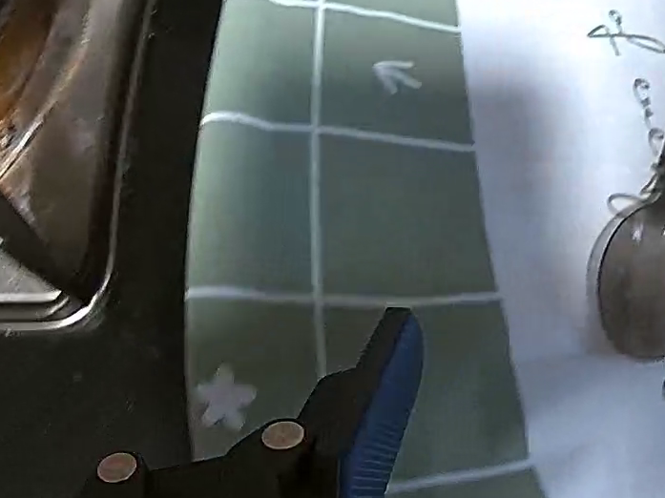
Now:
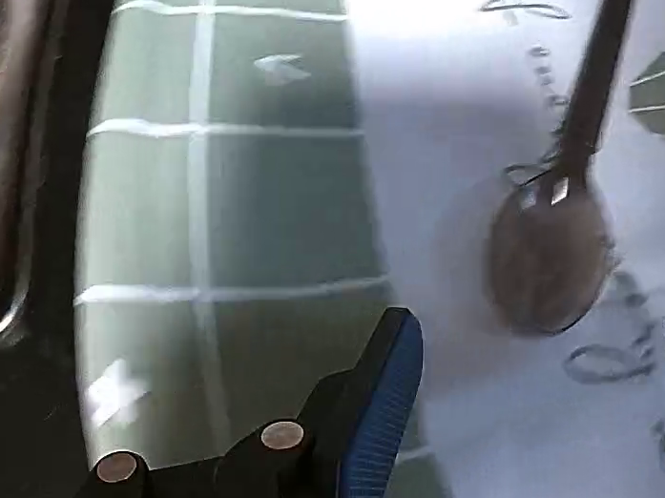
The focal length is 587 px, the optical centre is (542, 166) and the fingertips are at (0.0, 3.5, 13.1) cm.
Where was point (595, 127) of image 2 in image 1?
out of view
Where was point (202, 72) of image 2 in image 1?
[315, 69]
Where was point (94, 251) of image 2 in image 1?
[206, 246]
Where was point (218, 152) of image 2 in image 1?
[328, 153]
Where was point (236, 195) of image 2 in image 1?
[344, 198]
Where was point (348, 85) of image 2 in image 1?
[462, 99]
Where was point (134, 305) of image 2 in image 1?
[247, 306]
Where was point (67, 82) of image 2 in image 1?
[160, 62]
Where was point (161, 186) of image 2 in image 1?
[273, 184]
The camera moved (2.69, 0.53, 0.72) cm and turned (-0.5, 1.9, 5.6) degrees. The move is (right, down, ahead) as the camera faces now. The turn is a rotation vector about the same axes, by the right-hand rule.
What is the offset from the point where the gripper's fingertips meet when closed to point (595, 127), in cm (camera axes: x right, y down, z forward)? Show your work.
In image 1: out of view, so can't triangulate
Estimated depth ≈ 19.3 cm
Right of the camera = (x - centre x) × depth / focal length = (595 - 542) × 19.3 / 587 = 1.7 cm
Down from the camera = (y - centre y) × depth / focal length = (127 - 166) × 19.3 / 587 = -1.3 cm
From the fingertips = (right, down, depth) - fingertips = (1.7, -1.3, 19.3) - (0.0, 3.5, 13.1) = (1.7, -4.8, 6.2) cm
Between the fingers? no
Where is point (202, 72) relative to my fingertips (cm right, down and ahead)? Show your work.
In image 1: (315, 69)
Lens distortion: too large to triangulate
Estimated depth ≈ 15.3 cm
Right of the camera ≈ -10.2 cm
Down from the camera ≈ -2.8 cm
From the fingertips = (right, down, depth) - fingertips = (-10.2, -2.8, 15.3) - (0.0, 3.5, 13.1) = (-10.2, -6.3, 2.2) cm
Between the fingers? no
